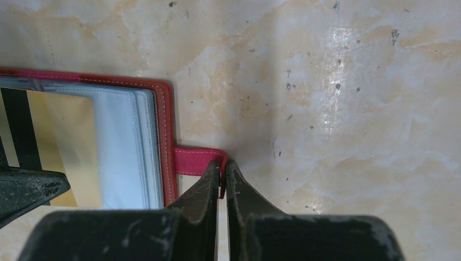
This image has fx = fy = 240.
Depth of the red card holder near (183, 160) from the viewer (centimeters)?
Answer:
15.1 cm
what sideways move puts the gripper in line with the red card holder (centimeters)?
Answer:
2.6 cm left
